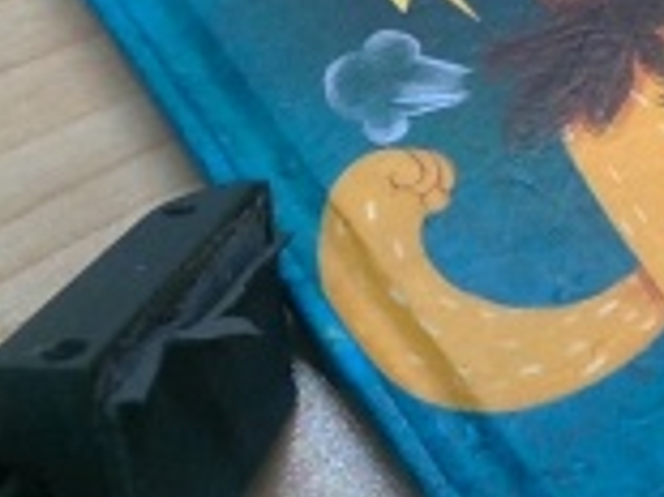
### Of the spot at pixel <644, 490> and the spot at pixel <32, 212>, which sits deeper in the scene?
spot at pixel <32, 212>

### Depth order question: does the spot at pixel <19, 336> come after the spot at pixel <169, 74> going away from the camera? Write 1 for yes and 0 for no.
0

### Say how far the spot at pixel <32, 212> is from the spot at pixel <644, 490>. [meters]
0.076

### Depth-wise, which is further back, the spot at pixel <644, 164> or the spot at pixel <190, 310>?
spot at pixel <644, 164>

### I'd like the distance from the camera to the spot at pixel <186, 460>. [meters]
0.076

